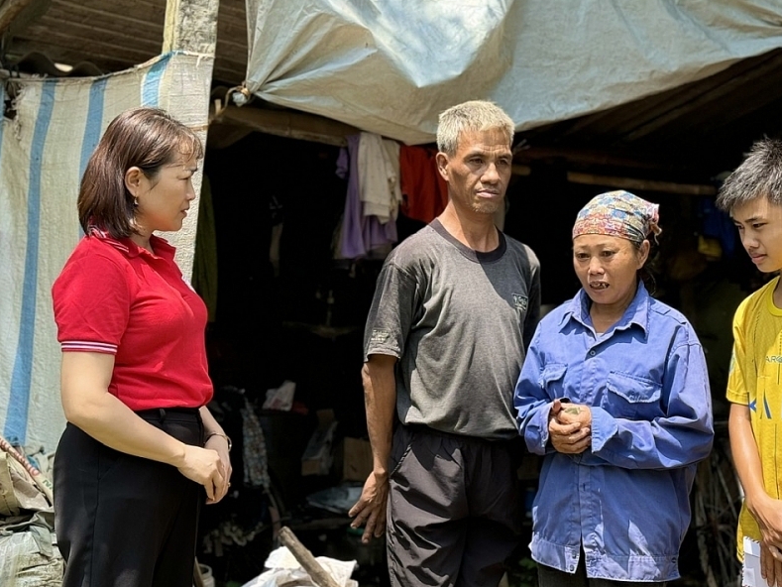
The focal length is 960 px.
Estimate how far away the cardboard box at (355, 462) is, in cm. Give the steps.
Endpoints: (357, 437), (357, 482)
Physical span ≈ 29.1 cm
Span in the image = 482 − 437 = 45 px
Depth = focal length × physical span / span in the image = 960 × 29.1 / 45 = 620.8 cm
